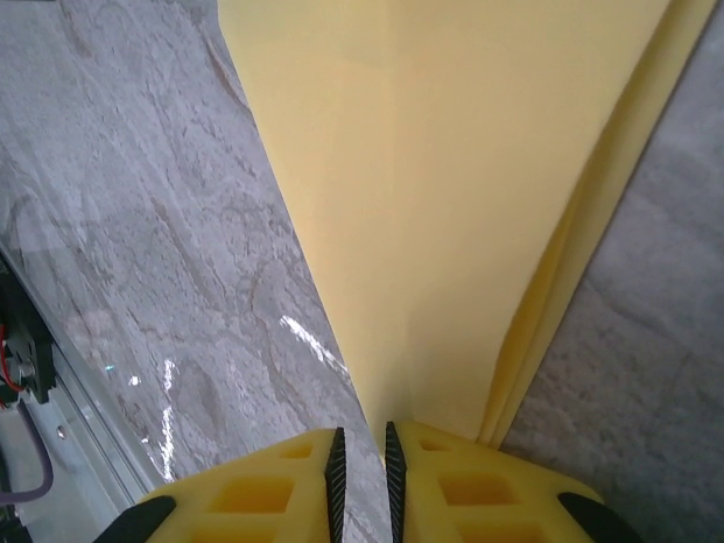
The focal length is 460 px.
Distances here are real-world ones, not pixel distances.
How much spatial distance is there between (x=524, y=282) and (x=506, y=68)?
0.101 feet

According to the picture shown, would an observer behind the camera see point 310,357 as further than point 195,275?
No

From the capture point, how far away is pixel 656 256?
0.057m

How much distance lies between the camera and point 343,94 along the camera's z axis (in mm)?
84

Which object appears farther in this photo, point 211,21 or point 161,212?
point 161,212

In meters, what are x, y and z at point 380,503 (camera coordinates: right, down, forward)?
(0.004, 0.054, 0.105)

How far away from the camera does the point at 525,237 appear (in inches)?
2.62

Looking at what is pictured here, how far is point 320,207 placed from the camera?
0.095 m

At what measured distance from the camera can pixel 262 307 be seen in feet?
0.394

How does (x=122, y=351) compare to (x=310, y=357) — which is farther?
(x=122, y=351)

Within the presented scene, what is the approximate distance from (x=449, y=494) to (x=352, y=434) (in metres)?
0.039

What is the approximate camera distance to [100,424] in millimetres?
261

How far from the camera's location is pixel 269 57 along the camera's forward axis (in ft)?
0.312

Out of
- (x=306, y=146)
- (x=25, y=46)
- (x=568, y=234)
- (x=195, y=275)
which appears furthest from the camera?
(x=25, y=46)

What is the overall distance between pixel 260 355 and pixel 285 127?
0.062 metres

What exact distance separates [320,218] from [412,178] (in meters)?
0.026

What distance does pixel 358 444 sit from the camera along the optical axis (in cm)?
10.6

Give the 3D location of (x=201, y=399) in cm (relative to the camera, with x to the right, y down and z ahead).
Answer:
(-5.6, 4.5, 15.9)

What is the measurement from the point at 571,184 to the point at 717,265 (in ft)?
0.063

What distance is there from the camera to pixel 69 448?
1.087 ft

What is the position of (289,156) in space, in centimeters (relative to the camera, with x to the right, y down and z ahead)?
(-1.6, -2.5, 9.8)

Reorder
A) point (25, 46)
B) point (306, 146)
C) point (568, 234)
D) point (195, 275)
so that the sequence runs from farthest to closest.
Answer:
point (25, 46)
point (195, 275)
point (306, 146)
point (568, 234)

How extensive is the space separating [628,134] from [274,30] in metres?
0.070
